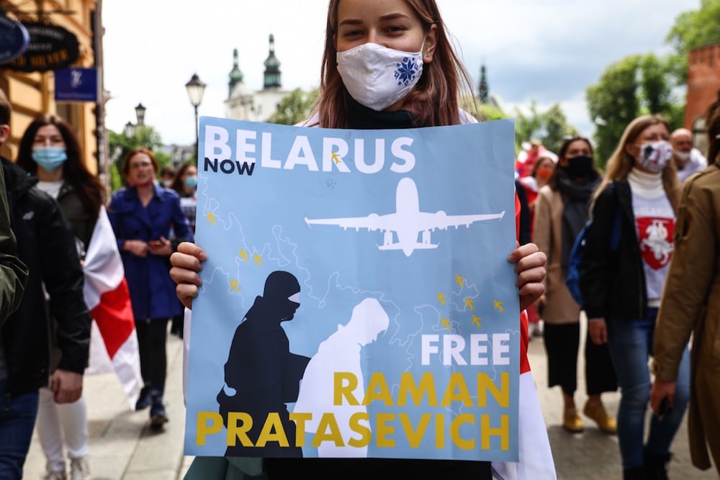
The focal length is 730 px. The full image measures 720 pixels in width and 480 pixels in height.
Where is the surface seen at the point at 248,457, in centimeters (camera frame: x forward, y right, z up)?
(148, -23, -44)

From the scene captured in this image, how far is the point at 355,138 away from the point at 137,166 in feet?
15.1

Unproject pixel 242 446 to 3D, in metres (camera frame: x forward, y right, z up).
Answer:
(1.45, -0.24, -0.41)

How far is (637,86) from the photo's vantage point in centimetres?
6925

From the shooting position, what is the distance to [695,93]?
4859 centimetres

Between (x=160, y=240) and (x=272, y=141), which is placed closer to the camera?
(x=272, y=141)

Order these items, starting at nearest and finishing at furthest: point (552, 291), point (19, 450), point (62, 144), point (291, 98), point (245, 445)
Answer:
1. point (245, 445)
2. point (19, 450)
3. point (62, 144)
4. point (552, 291)
5. point (291, 98)

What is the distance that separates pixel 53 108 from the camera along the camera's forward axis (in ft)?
52.2

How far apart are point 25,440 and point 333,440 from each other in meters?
1.60

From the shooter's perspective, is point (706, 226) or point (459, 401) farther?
point (706, 226)

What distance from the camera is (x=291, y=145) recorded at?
154cm

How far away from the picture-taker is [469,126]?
152 centimetres

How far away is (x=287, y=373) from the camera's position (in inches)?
58.0

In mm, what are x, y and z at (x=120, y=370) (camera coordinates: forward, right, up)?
(4109, -1356, -738)

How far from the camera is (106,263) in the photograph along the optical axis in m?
4.07

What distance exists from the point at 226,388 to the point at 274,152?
0.50 metres

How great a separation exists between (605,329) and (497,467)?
2.69 meters

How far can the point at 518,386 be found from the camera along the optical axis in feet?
4.82

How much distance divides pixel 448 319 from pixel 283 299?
13.5 inches

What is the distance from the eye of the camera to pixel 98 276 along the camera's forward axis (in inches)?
157

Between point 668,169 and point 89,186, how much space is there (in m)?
3.38

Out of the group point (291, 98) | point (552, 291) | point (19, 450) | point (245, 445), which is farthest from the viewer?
point (291, 98)

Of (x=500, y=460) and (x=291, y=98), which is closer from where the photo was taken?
(x=500, y=460)
